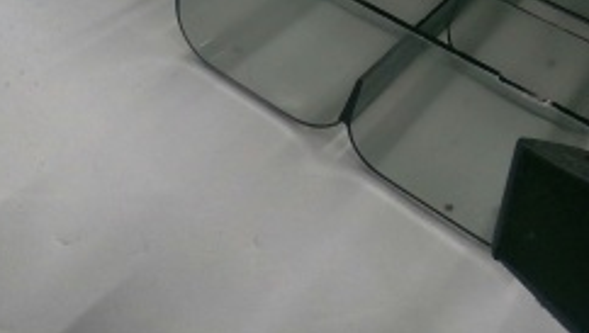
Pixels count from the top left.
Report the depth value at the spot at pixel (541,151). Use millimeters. 72 mm
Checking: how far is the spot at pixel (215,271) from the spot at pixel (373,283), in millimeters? 37 mm
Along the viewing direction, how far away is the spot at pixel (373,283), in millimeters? 127 mm
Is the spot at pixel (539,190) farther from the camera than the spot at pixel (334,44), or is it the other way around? The spot at pixel (334,44)
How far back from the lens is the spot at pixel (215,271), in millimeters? 119 mm
